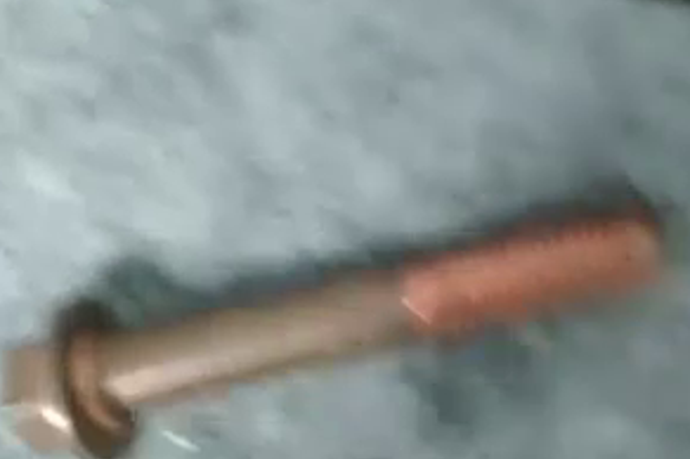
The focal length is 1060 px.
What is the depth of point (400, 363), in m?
0.130
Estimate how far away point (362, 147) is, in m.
0.115
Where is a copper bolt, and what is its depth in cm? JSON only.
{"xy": [76, 386], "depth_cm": 12.6}
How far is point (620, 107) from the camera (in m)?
0.109
